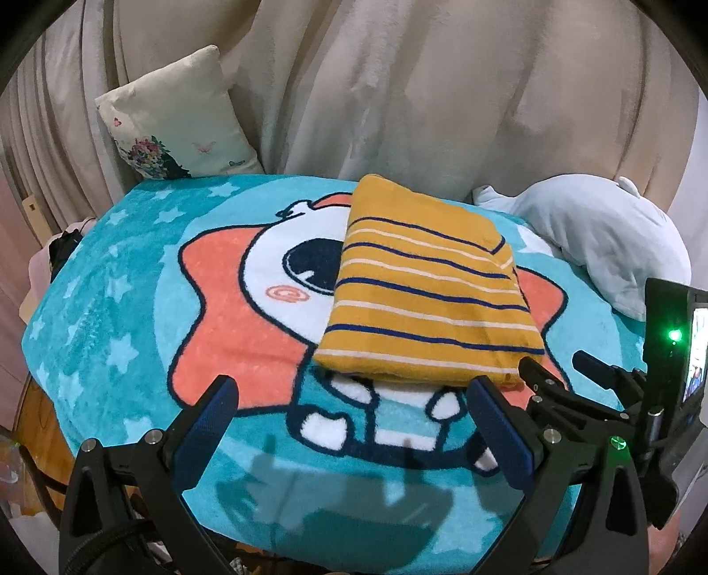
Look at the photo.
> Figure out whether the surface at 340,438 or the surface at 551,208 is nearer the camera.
the surface at 340,438
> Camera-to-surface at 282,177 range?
44.3 centimetres
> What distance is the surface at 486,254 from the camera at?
26.9 centimetres
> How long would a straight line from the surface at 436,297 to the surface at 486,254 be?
9.4 centimetres
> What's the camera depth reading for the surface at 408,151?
41.0 centimetres
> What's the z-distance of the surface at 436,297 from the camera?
23.1 centimetres
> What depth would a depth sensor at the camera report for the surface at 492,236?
29.2 centimetres
